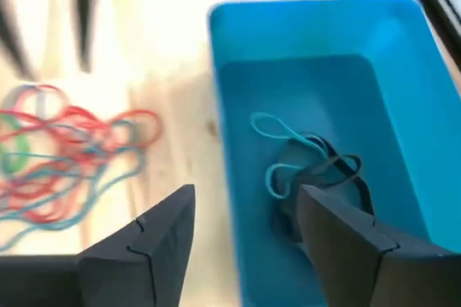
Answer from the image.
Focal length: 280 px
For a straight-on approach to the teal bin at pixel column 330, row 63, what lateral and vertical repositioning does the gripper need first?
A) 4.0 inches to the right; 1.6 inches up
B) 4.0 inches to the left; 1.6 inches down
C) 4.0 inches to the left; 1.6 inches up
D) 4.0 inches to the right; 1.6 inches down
A) 4.0 inches to the right; 1.6 inches up
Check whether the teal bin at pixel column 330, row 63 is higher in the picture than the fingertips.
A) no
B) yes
B) yes
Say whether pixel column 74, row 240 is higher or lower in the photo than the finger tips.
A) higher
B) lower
B) lower
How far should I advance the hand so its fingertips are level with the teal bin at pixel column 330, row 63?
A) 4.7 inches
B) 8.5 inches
B) 8.5 inches
